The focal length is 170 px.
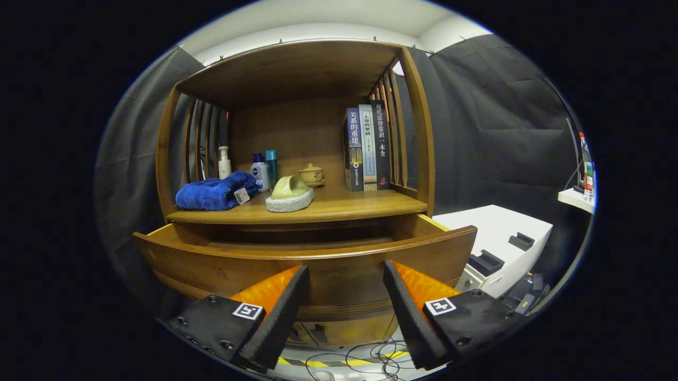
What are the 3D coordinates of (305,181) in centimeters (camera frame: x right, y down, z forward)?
(-12.0, -5.9, 53.3)

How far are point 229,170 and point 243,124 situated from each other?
0.229 metres

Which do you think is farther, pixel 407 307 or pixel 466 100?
pixel 466 100

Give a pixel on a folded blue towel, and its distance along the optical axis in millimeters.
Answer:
(214, 191), 282 millimeters

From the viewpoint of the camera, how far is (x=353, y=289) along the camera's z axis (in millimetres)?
140

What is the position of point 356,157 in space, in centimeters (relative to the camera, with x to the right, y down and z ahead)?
(3.0, -11.6, 43.0)

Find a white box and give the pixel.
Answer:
(498, 241)

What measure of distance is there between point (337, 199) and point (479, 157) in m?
1.103

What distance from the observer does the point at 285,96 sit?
493 millimetres

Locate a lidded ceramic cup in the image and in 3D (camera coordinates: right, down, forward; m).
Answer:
[312,174], at (-0.099, -0.083, 0.526)

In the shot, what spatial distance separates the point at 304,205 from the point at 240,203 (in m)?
0.177

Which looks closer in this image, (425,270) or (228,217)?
(425,270)

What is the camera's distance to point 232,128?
20.98 inches

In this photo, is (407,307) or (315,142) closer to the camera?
(407,307)

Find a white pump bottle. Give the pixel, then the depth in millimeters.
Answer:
(224, 163), 473 millimeters

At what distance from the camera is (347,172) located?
51.2cm

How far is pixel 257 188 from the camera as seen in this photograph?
1.509ft

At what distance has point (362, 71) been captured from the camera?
34.8cm

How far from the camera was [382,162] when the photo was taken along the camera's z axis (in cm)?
43.5

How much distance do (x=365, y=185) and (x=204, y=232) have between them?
47.0 centimetres

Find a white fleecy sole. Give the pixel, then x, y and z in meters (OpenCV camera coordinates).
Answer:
[289, 205], at (-0.090, 0.014, 0.274)

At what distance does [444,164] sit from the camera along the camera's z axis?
3.339ft

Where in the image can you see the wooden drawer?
[318,264]
